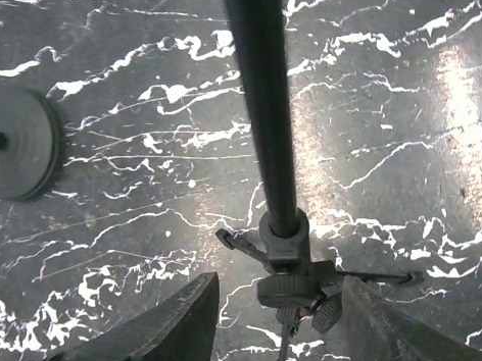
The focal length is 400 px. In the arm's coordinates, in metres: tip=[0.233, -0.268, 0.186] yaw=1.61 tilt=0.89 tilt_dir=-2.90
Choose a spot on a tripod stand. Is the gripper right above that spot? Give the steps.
Tripod stand: pixel (293, 289)
Where the gripper would land: (292, 279)
Offset right in the picture ≈ 0.001 m
Offset up in the picture ≈ -0.004 m
Picture right, in the arm's axes = (cos(yaw), sin(yaw)) = (cos(1.61), sin(1.61)) = (-0.039, 0.999)
Picture up, in the arm's axes = (-sin(yaw), cos(yaw)) = (-0.999, -0.039)
Move = offset right · picture right + offset up · picture up = 0.001 · (-0.039, 0.999) + (-0.004) · (-0.999, -0.039) = (0.004, 0.001) m
Target = tip + move = (0.233, -0.268) + (0.004, 0.001) = (0.237, -0.267) m
Length of the move = √(0.004² + 0.001²) = 0.004 m
Lined up (within 0.02 m)? 0.004 < 0.02, so yes
